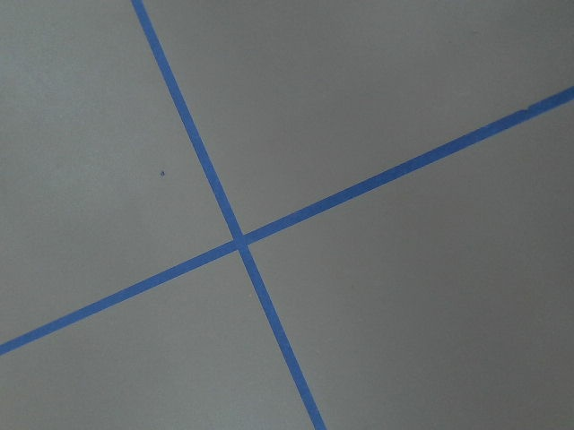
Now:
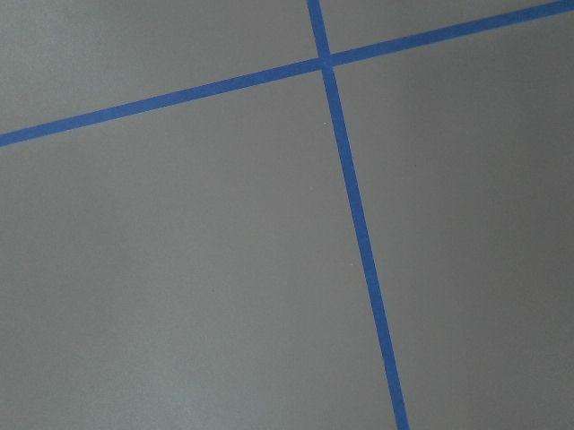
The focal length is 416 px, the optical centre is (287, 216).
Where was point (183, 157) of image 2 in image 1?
[139, 343]
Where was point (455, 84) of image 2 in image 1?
[356, 242]
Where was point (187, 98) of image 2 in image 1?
[133, 293]
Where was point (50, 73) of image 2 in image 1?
[24, 290]
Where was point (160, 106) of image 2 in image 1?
[112, 303]
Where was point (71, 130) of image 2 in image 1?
[47, 334]
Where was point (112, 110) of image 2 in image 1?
[76, 313]
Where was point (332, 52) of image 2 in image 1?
[244, 233]
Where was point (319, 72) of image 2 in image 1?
[237, 252]
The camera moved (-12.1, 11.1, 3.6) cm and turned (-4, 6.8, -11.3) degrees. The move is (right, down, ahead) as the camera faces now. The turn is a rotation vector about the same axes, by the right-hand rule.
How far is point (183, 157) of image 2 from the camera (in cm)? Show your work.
Same point in image 1: (139, 343)
Lens distortion: small
Without the rotation = (139, 343) rotated by (4, -6.8, 11.3) degrees = (63, 281)
Shift in y = 281 - 157 = 124 px
Pixels from centre = 281 - 216 = 65 px
Depth = (focal length * move down - pixels from centre * move ahead) / shift = (416 * 11.1 - 65 * 3.6) / 124 = (4617.6 - 234) / 124 = 4383.6 / 124 = 35.4 cm
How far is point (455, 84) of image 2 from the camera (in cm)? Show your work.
Same point in image 1: (356, 242)
Lens distortion: small
Without the rotation = (356, 242) rotated by (4, -6.8, 11.3) degrees = (303, 221)
Shift in x = 303 - 455 = -152 px
Pixels from centre = 303 - 287 = 16 px
Depth = (focal length * move right - pixels from centre * move ahead) / shift = (416 * (-12.1) - 16 * 3.6) / (-152) = (-5033.6 - 57.6) / (-152) = -5091.2 / (-152) = 33.5 cm
